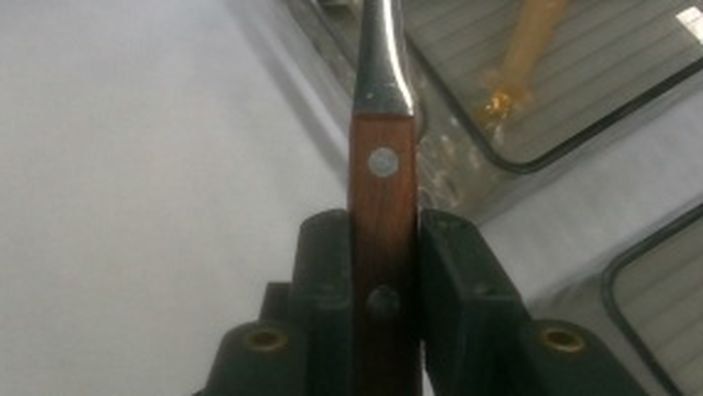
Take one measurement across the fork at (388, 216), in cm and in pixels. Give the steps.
Physical size ≈ 1.1 cm
Edges: (350, 216), (416, 216)
Size in the image = 416 - 350 = 66 px
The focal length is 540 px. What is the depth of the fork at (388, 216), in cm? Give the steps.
Depth = focal length · physical size / size in the image = 540 · 1.1 / 66 = 9.0 cm
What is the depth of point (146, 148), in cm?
22.7
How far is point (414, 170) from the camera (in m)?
0.089
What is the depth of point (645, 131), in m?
0.237
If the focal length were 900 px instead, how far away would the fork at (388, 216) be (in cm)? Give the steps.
Depth = focal length · physical size / size in the image = 900 · 1.1 / 66 = 15.0 cm
